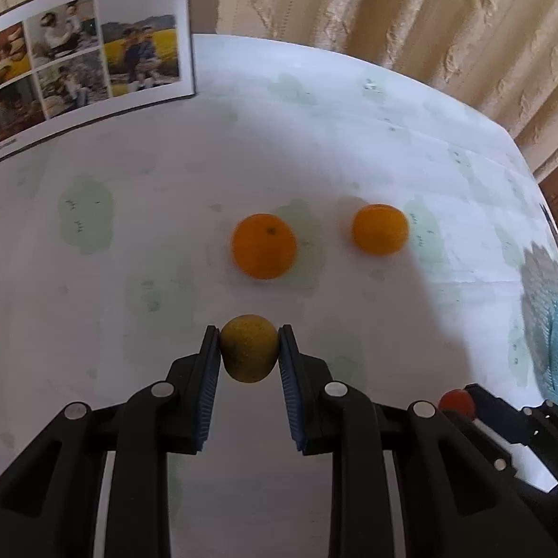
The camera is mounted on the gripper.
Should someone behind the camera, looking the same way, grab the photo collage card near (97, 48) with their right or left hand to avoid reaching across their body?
left
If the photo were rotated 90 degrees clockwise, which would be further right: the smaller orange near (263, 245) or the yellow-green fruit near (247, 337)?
the smaller orange
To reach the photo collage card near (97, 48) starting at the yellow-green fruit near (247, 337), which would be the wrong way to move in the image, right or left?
right
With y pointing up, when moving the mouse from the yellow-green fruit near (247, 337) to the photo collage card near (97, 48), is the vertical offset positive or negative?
positive
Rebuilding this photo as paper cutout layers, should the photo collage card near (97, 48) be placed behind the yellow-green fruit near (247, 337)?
yes
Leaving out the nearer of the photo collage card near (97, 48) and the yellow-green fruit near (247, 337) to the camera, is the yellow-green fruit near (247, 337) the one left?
no
